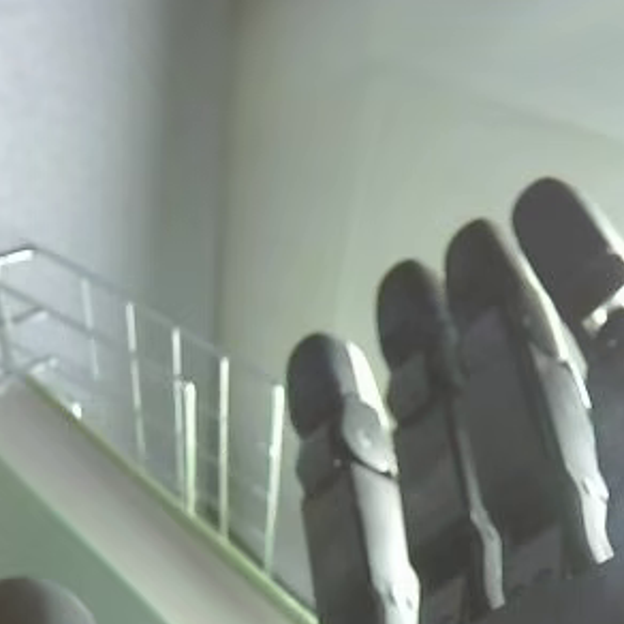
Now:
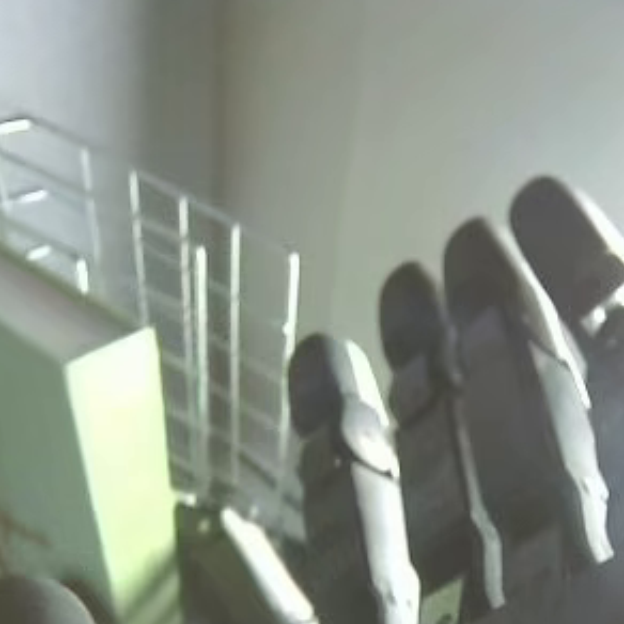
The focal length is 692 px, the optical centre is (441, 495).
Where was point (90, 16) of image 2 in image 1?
[102, 156]
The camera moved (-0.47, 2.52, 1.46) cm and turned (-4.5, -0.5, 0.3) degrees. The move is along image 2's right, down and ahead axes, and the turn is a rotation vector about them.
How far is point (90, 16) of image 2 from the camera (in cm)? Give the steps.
Match in image 1: (102, 156)
Lens distortion: too large to triangulate
Depth by eye: about 29.4 cm
